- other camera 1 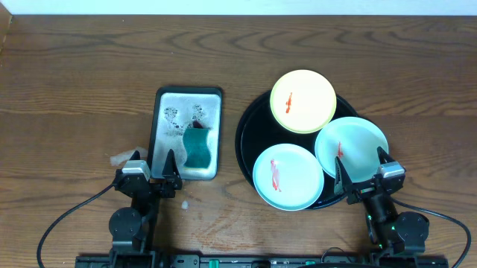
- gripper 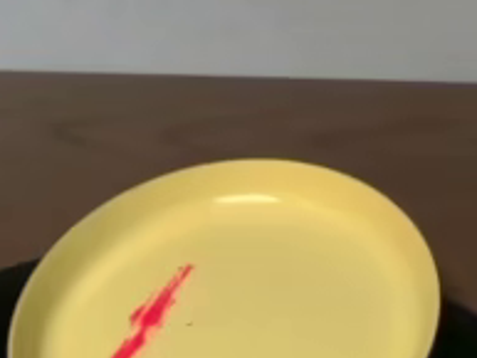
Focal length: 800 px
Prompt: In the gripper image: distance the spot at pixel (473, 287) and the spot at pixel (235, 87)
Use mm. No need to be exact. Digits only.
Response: 284

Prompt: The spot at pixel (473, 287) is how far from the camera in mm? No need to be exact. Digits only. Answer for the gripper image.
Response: 379

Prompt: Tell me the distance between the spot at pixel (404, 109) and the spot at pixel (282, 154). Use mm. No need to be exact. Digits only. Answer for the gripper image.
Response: 98

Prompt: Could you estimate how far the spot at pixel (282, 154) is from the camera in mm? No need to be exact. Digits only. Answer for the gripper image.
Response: 511

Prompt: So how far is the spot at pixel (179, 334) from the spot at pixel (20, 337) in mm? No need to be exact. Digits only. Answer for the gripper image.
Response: 66

